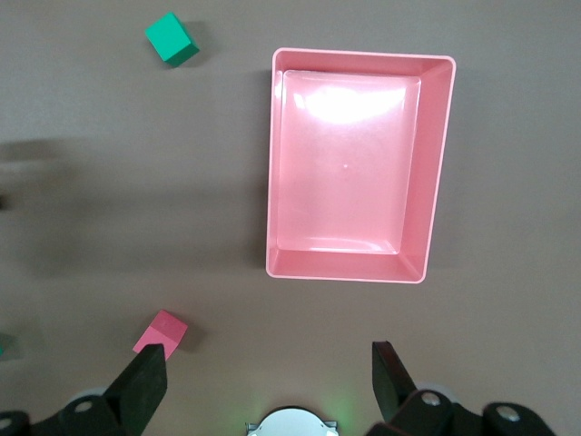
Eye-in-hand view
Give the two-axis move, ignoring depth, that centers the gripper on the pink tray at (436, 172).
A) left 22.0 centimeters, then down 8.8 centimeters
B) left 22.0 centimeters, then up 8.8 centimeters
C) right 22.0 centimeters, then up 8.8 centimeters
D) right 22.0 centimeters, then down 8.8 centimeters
C
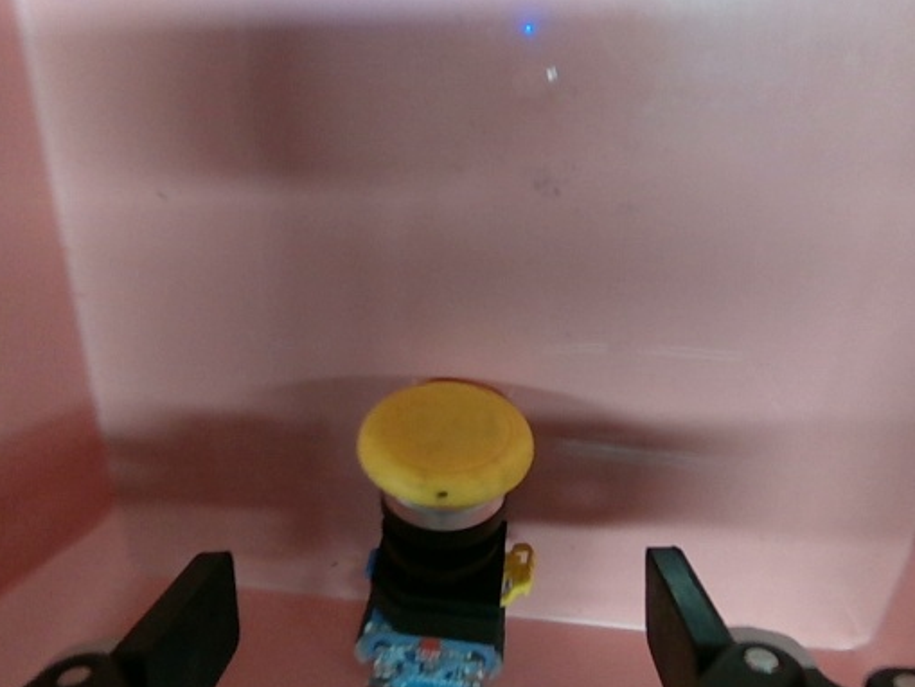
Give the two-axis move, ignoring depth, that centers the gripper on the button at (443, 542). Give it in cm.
Right 0.1 centimeters, then up 0.7 centimeters.
